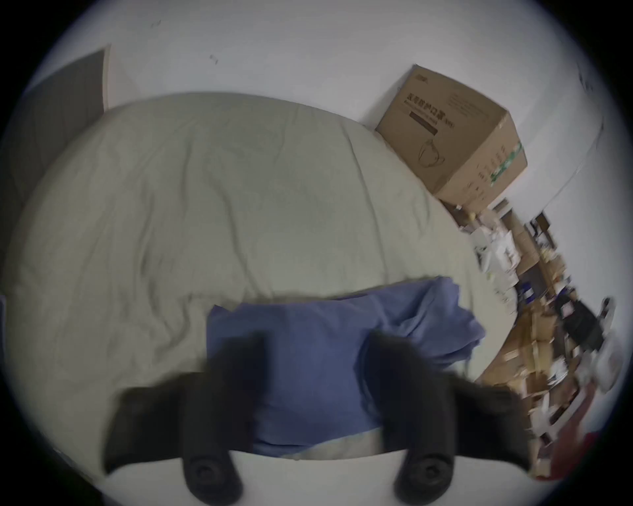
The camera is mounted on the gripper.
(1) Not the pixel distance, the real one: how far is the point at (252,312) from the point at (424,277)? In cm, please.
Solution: Around 31.9 cm, point to point.
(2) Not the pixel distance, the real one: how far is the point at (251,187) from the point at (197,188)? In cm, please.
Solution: Around 9.1 cm, point to point.
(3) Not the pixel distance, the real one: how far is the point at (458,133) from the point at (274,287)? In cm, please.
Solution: Around 82.3 cm, point to point.
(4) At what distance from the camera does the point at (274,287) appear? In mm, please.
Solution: The depth is 218 mm.
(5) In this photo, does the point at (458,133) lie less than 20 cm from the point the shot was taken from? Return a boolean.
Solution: False
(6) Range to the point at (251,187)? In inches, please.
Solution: 11.6 in or so.
